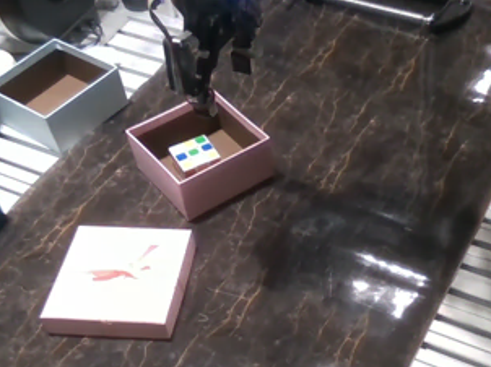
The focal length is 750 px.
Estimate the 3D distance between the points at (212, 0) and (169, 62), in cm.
7.4
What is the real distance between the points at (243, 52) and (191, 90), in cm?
11.5
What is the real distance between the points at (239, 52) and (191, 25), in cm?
11.5
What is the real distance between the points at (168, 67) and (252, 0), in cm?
13.4
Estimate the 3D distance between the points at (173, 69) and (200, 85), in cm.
3.6
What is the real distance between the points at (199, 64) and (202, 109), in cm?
5.1
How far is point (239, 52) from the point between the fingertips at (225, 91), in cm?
4.9
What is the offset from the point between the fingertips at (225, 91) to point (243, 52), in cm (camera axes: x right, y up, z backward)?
2.0, 4.5, -0.4
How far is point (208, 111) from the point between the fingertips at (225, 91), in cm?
5.0
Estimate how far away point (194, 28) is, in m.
0.74
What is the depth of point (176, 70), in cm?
74.6
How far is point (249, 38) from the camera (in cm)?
83.0
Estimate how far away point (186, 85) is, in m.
0.75
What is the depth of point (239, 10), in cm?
83.2
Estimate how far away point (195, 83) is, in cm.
77.2
